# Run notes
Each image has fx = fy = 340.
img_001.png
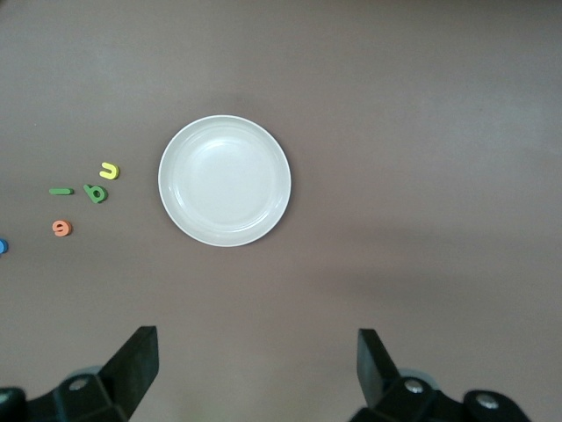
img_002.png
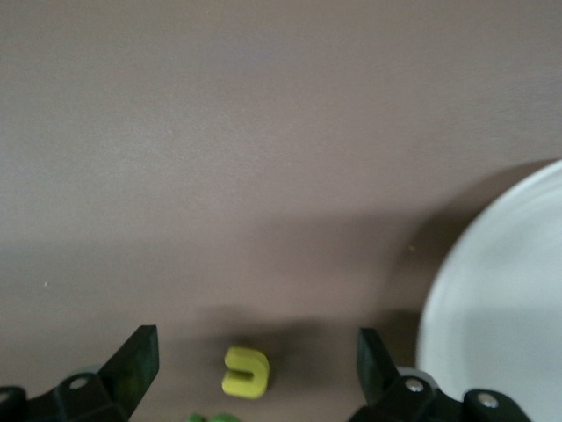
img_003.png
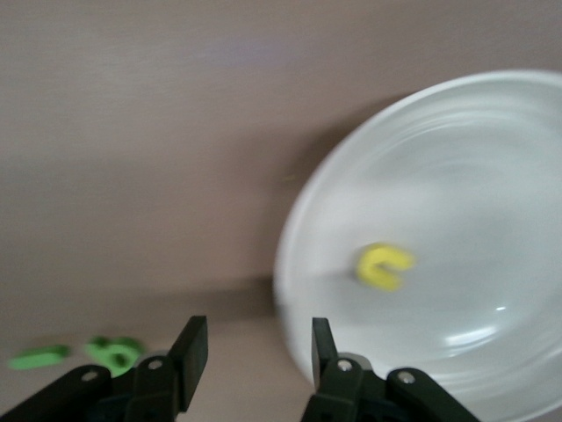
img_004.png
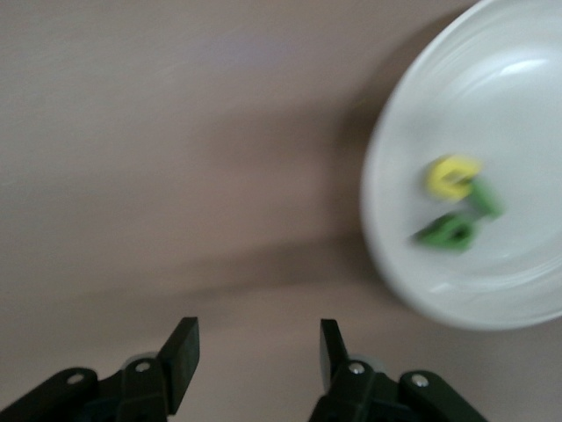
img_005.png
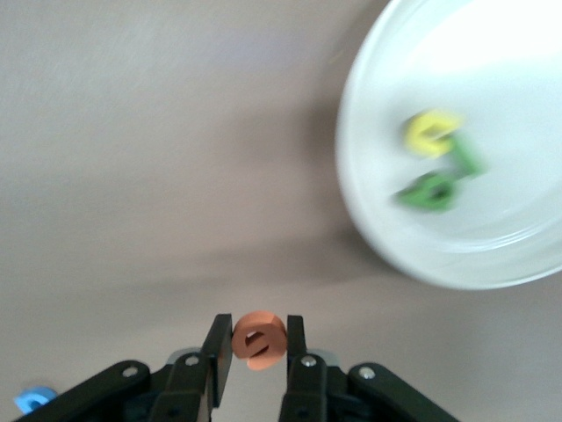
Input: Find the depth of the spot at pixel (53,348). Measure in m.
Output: 0.256 metres
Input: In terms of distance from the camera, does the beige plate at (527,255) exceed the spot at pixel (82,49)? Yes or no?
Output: yes
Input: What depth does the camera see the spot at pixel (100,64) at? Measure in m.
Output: 0.189 metres
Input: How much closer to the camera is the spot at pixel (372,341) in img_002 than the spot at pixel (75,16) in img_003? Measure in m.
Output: 0.031 metres
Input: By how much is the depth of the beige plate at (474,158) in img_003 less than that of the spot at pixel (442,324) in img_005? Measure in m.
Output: 0.083 metres
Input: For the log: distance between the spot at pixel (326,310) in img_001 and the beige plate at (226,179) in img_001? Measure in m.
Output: 0.276 metres
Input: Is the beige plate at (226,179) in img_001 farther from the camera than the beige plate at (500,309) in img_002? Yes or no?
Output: yes
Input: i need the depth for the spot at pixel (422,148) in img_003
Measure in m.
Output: 0.172 metres
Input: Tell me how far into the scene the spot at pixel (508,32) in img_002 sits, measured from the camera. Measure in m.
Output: 0.166 metres
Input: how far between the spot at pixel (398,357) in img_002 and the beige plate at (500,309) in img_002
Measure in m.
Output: 0.057 metres
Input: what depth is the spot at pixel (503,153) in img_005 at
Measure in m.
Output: 0.210 metres
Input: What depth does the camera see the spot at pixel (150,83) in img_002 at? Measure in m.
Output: 0.185 metres
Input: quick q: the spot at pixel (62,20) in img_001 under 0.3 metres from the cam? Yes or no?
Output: no
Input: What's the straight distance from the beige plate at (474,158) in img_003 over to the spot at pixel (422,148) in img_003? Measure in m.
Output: 0.029 metres
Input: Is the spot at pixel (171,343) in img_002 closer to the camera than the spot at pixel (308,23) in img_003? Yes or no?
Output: no
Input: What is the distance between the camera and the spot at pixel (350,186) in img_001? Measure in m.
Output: 0.540 metres
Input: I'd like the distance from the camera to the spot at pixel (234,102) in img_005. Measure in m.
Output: 0.199 metres
